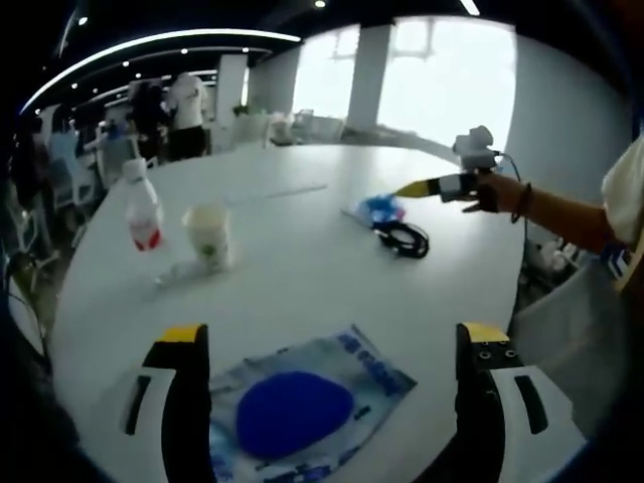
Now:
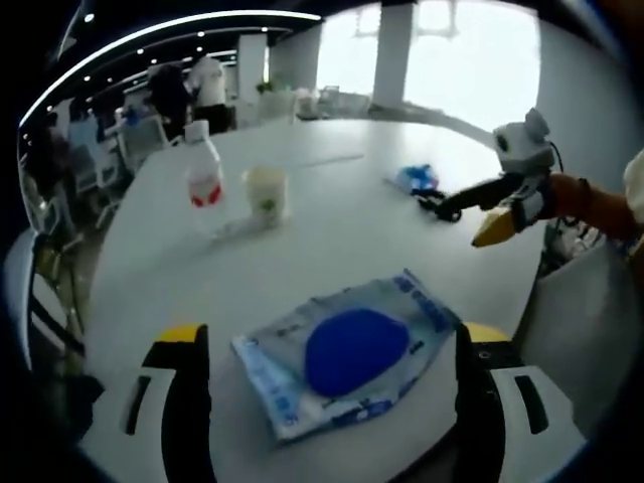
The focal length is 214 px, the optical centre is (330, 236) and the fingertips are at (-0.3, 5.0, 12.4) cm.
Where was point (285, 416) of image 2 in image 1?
[221, 472]
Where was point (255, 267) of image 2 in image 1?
[195, 317]
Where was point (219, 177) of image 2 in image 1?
[158, 221]
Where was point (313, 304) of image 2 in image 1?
[246, 365]
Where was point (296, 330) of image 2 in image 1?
[228, 392]
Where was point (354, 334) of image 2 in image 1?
[289, 399]
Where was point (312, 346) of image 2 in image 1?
[243, 410]
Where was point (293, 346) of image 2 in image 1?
[225, 408]
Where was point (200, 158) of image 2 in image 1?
[140, 199]
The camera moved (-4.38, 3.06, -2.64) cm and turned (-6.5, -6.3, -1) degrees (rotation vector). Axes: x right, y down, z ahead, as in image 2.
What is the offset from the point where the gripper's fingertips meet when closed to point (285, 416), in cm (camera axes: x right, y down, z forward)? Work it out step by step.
In image 1: (221, 472)
Lens distortion: too large to triangulate
Estimated depth: about 11.9 cm
Right of the camera: about -3.5 cm
Down from the camera: about 13.9 cm
From the fingertips = (right, down, depth) - fingertips = (-3.5, 13.9, 11.9) - (-0.3, 5.0, 12.4) = (-3.2, 8.9, -0.5) cm
Would the fingertips close on that exact spot? no
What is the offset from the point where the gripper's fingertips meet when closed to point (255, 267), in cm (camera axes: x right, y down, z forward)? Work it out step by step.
In image 1: (195, 317)
Lens distortion: too large to triangulate
Estimated depth: about 25.9 cm
Right of the camera: about -9.6 cm
Down from the camera: about 3.9 cm
From the fingertips = (right, down, depth) - fingertips = (-9.6, 3.9, 25.9) - (-0.3, 5.0, 12.4) = (-9.3, -1.1, 13.5) cm
Would the fingertips close on that exact spot? no
